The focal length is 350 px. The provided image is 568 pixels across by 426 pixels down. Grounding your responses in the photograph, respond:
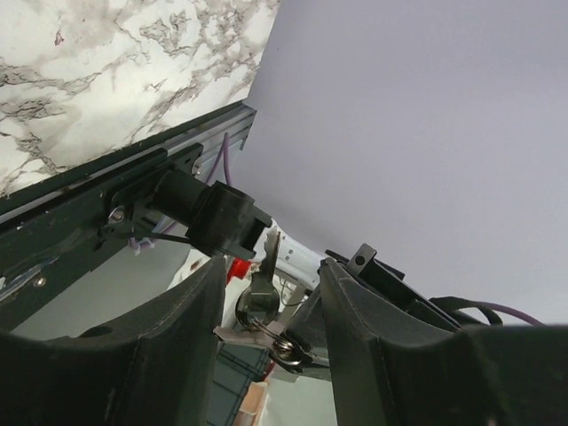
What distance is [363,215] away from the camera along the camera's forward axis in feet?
2.362

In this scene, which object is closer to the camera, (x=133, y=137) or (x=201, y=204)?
(x=133, y=137)

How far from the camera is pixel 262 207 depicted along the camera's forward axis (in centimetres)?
78.5

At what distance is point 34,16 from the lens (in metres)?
0.199

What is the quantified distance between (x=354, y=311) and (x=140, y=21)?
29.9 centimetres

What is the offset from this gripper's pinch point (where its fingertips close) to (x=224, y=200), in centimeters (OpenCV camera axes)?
(-6.8, -3.9, 26.4)

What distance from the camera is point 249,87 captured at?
0.617 meters

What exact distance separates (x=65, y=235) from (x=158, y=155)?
0.146 m

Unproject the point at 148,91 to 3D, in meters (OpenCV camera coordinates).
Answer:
(-0.135, -0.123, 0.340)

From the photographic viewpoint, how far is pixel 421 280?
29.54 inches

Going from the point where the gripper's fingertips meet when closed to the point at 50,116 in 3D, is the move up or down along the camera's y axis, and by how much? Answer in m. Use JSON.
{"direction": "up", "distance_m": 0.090}

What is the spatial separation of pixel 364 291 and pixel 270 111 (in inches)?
24.42

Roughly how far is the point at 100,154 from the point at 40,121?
0.266 ft

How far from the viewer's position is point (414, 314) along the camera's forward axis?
0.670 feet

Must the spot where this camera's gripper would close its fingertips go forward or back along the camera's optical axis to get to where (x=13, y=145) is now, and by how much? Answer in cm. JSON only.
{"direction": "forward", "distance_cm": 8.1}

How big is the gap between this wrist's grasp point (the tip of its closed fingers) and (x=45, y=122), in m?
0.209

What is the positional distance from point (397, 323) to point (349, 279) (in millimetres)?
37

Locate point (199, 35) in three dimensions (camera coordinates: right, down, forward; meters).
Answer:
(-0.094, -0.196, 0.372)

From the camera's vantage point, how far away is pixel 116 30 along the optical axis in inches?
10.28

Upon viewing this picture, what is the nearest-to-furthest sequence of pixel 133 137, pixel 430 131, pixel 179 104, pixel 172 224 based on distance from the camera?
pixel 133 137
pixel 179 104
pixel 172 224
pixel 430 131

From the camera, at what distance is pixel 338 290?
0.333ft

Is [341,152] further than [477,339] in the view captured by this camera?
Yes

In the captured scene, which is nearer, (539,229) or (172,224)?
(172,224)

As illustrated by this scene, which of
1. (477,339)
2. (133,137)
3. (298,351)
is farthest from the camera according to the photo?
(133,137)

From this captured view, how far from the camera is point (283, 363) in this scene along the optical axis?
0.441ft

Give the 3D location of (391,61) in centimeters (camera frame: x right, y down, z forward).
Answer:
(17.5, -25.8, 57.3)

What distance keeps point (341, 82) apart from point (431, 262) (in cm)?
40.5
